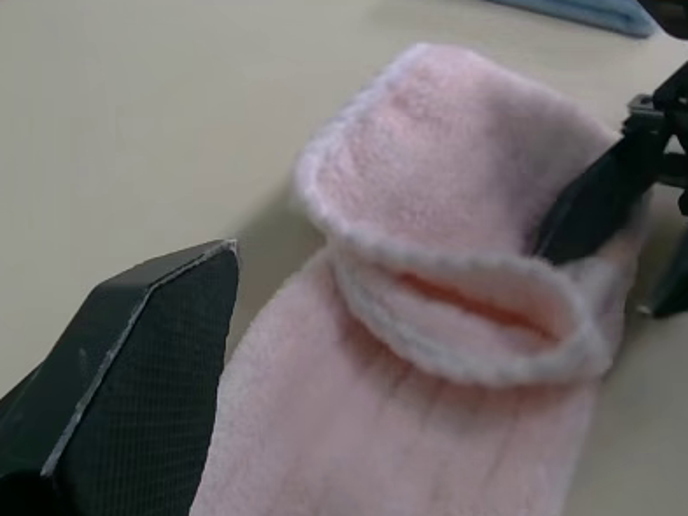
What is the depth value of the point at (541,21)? 463 mm
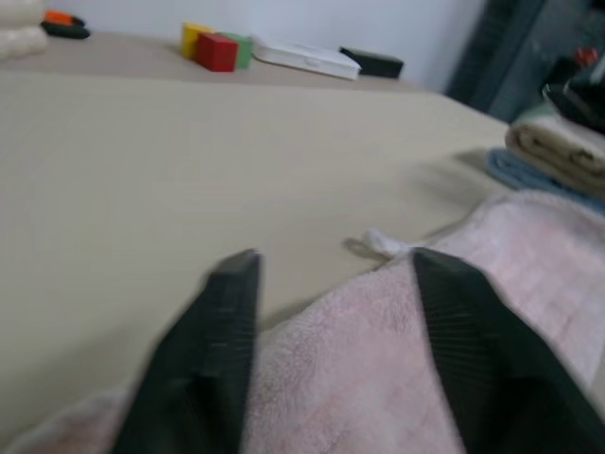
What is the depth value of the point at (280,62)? 635 mm
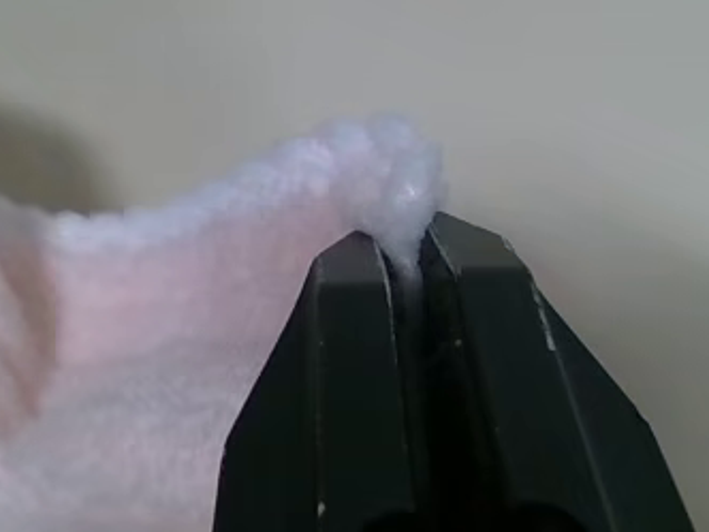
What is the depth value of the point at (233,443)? 67 mm
